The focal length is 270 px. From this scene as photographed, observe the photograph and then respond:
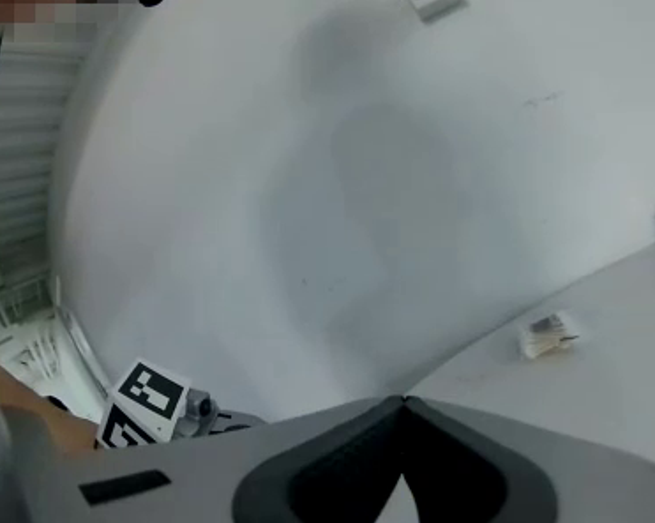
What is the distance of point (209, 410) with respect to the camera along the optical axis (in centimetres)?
26.0

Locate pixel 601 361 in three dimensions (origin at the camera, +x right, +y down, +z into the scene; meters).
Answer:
(0.287, 0.111, 0.179)

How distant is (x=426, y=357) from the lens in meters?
0.512

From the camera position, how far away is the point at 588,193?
0.293m

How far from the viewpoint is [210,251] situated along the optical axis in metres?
0.748

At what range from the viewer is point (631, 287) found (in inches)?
8.67

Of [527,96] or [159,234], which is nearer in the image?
[527,96]

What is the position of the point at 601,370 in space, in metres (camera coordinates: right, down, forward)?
(0.277, 0.117, 0.171)

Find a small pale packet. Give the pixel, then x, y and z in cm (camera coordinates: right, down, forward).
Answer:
[546,334], at (26.8, 9.4, 25.3)

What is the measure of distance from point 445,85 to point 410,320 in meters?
0.442

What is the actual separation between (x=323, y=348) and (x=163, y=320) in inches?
29.19

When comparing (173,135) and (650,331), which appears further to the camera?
(173,135)

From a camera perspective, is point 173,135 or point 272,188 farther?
point 173,135

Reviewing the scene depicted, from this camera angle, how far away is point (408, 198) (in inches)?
17.79

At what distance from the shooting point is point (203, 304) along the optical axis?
834mm

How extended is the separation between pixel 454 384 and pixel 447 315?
0.558 feet

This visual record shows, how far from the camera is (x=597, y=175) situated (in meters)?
0.278
